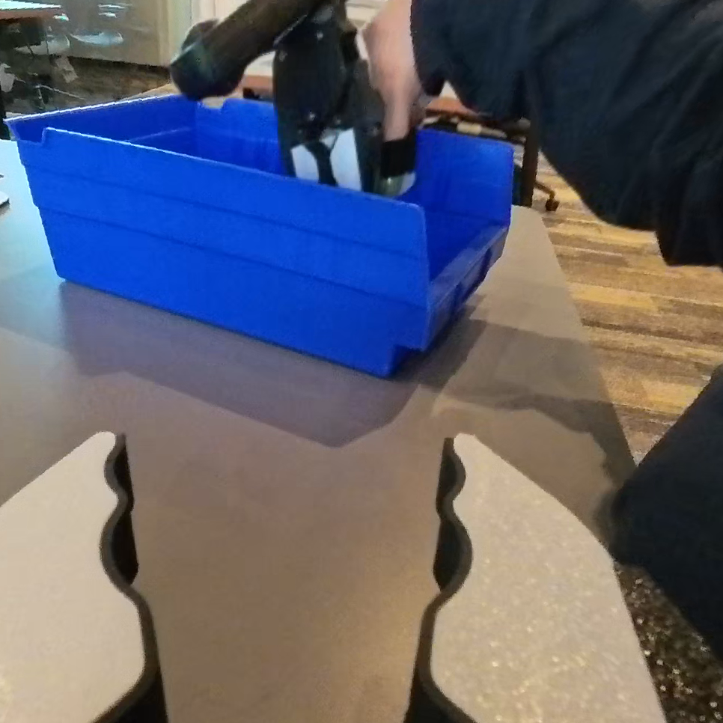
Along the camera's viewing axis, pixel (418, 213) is 31.9 centimetres out.
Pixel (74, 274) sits 43.6 centimetres from the camera.
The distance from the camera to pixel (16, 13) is 256.9 centimetres.
